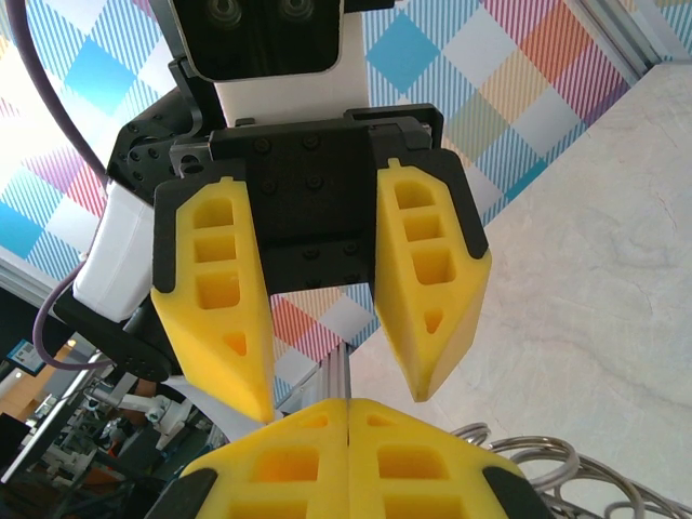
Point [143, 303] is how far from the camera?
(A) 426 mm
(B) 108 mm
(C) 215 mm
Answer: (A) 426 mm
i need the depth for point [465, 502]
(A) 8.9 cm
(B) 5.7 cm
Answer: (B) 5.7 cm
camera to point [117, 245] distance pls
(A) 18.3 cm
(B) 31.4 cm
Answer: (B) 31.4 cm
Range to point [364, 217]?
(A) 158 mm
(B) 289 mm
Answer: (A) 158 mm
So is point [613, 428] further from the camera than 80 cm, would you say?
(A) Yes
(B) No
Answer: (B) No
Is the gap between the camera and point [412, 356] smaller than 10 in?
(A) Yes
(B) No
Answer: (A) Yes
